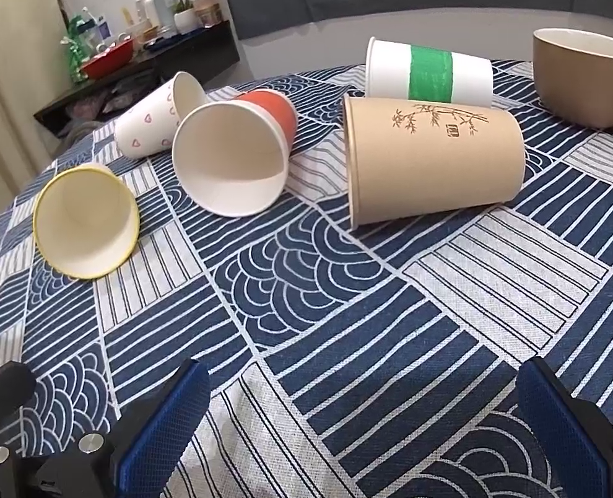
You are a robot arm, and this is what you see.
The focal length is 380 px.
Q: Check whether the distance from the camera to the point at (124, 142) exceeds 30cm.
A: Yes.
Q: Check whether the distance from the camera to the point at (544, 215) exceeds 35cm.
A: No.
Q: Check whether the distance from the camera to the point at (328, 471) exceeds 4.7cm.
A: Yes.
